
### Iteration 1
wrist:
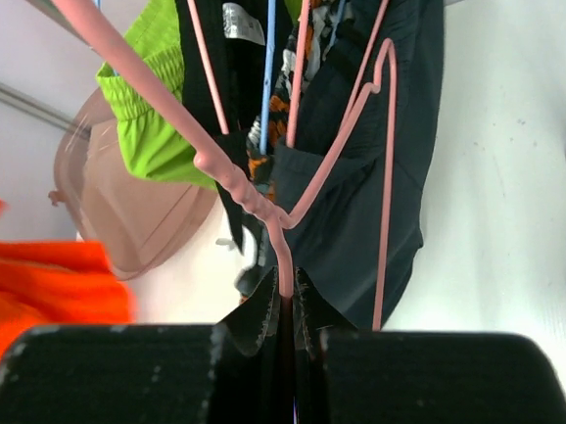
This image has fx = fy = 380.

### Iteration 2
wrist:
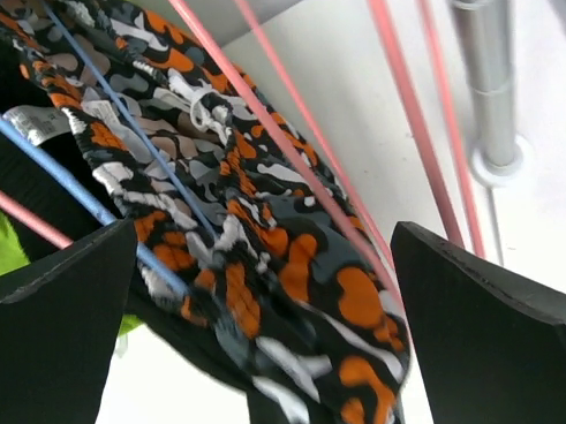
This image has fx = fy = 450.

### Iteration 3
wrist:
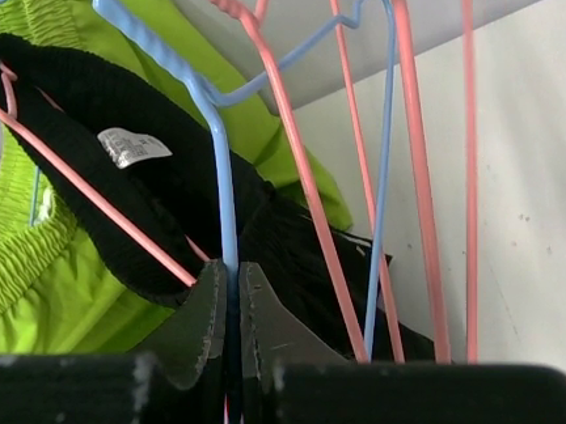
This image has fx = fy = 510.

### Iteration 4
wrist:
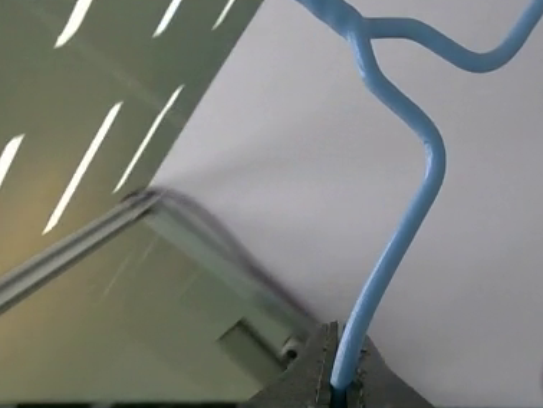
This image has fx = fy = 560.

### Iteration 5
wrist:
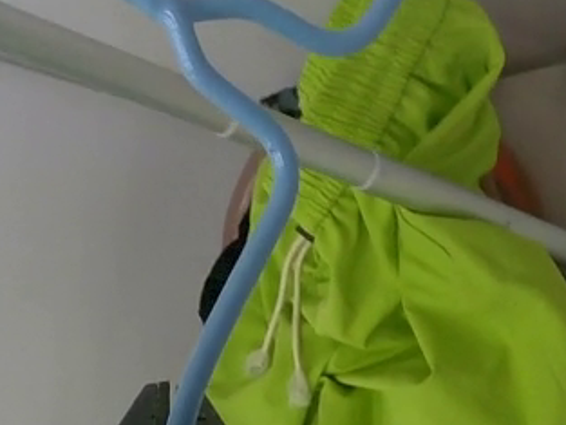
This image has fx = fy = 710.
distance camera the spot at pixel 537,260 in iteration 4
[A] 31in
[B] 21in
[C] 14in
A
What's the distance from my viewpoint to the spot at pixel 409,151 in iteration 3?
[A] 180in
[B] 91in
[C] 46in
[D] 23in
D
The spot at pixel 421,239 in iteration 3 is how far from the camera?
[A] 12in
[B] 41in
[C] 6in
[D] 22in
D
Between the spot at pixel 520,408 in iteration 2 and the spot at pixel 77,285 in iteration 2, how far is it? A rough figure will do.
4in
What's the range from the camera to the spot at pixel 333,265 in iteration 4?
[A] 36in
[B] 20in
A
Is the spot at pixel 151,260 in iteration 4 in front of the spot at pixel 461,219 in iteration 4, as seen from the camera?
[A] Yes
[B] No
B
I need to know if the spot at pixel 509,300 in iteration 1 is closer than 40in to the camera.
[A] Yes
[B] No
A
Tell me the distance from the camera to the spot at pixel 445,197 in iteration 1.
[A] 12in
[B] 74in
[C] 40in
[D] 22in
D
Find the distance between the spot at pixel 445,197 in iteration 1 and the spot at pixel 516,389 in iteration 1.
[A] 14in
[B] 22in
B
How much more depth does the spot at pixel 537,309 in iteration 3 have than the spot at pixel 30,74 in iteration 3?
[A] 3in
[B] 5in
B
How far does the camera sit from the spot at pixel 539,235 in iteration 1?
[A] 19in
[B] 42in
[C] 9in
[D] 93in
A
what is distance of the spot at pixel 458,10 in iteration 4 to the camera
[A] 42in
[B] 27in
B
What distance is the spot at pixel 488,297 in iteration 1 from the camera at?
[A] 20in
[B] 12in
A
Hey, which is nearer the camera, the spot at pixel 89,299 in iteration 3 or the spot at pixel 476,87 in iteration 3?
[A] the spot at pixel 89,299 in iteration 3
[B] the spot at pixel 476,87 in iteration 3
A
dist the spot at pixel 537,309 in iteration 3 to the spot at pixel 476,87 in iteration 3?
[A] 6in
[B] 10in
B
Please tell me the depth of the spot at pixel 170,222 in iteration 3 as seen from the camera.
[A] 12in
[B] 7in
A
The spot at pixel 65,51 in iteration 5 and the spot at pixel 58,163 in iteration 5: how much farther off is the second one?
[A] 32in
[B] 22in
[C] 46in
B
